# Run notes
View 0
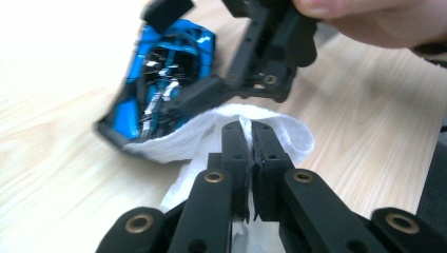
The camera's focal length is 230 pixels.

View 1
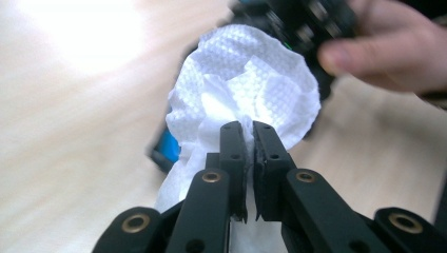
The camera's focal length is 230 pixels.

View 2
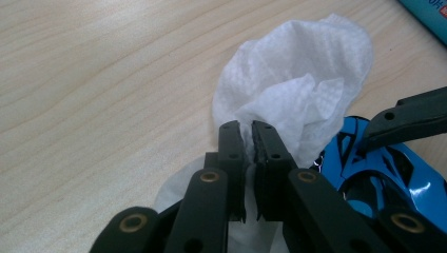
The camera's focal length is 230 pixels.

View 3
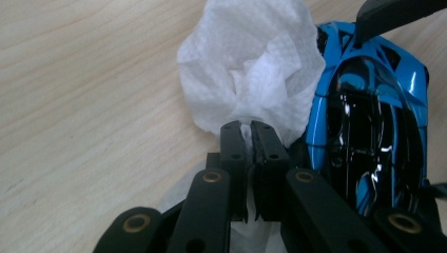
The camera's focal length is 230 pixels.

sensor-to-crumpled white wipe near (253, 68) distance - 9.6cm
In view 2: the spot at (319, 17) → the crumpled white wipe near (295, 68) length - 8.7cm
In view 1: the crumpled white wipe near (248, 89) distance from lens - 12.1cm
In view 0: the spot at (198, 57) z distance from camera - 19.0cm
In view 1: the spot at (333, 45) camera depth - 14.3cm
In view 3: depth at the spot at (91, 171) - 10.4cm
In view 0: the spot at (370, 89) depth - 24.6cm
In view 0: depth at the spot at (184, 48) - 19.3cm
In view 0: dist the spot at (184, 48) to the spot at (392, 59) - 25.5cm
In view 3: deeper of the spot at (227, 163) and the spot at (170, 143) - the spot at (170, 143)
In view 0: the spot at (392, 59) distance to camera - 27.9cm
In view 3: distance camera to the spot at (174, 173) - 11.0cm
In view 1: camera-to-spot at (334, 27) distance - 14.8cm
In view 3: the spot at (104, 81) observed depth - 11.7cm
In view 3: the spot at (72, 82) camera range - 11.4cm
